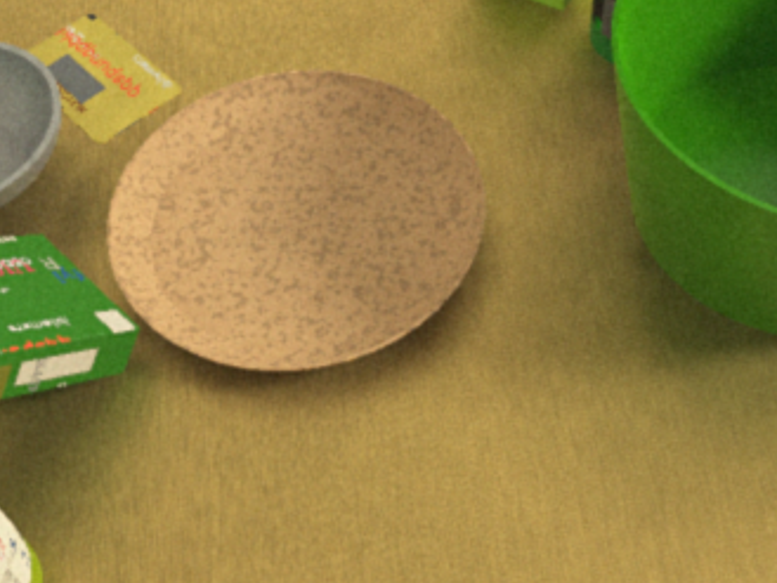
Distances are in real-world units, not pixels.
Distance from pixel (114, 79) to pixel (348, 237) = 0.171m
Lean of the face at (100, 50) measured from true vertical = 90°
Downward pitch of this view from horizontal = 55°
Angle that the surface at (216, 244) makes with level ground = 0°
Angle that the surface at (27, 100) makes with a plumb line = 42°
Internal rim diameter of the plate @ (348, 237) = 0.173m
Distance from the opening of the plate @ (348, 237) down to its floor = 0.013m
